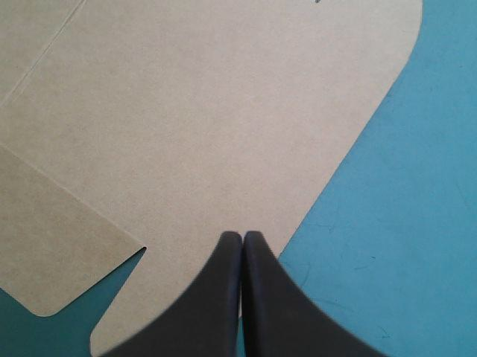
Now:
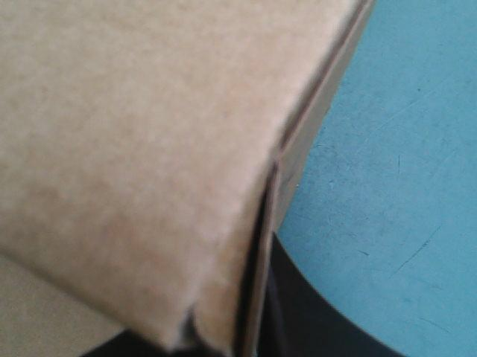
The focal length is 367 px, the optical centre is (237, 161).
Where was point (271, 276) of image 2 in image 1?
on the gripper
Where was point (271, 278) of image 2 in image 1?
on the gripper
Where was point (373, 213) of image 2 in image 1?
[231, 46]
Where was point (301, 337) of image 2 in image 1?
on the gripper
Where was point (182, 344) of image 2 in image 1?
on the gripper
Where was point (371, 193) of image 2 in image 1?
[227, 35]
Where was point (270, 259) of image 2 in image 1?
on the gripper
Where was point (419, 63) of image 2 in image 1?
out of view
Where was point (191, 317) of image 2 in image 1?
on the gripper
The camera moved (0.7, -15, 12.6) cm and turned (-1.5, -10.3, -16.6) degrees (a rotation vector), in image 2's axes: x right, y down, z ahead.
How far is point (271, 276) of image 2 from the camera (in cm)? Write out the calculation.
Match in image 1: it moves with the camera, so can't triangulate
Depth by eye ≈ 8.9 cm
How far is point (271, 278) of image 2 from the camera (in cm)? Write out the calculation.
Match in image 1: it moves with the camera, so can't triangulate
Depth by eye ≈ 8.9 cm
